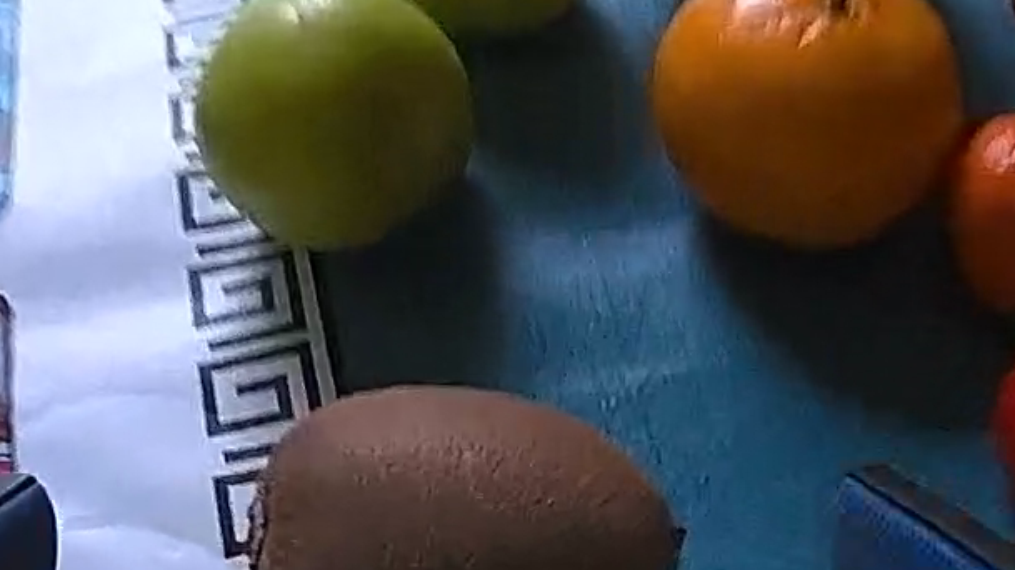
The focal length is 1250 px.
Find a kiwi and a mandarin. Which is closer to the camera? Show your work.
Kiwi: at (440, 540), depth ≈ 17.7 cm
Mandarin: at (800, 80), depth ≈ 21.9 cm
Compare the depths: 17.7 < 21.9
Answer: kiwi
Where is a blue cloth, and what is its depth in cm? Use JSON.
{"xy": [745, 367], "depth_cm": 23.1}
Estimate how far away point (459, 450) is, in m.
0.186
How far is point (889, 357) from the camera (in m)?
0.229
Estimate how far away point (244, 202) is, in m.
0.233
